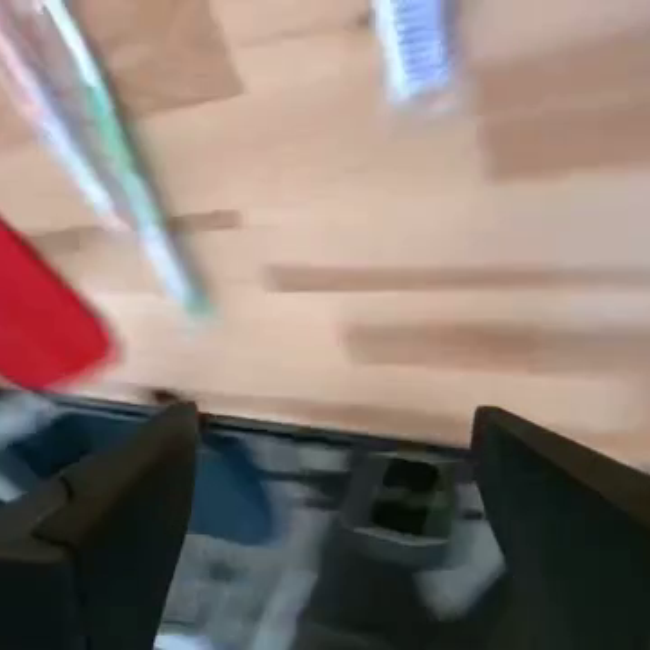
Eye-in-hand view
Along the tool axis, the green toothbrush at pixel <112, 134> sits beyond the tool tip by 14.9 centimeters.
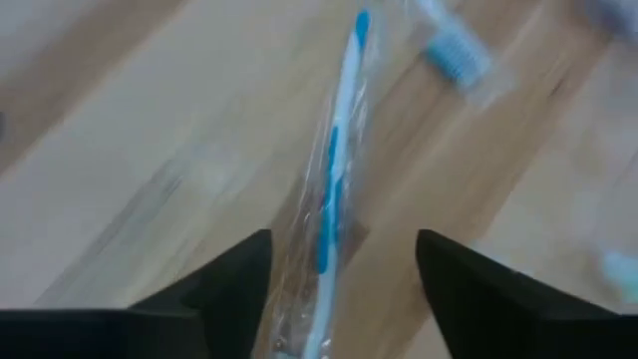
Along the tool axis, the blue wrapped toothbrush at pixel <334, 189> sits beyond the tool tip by 4.0 centimeters.
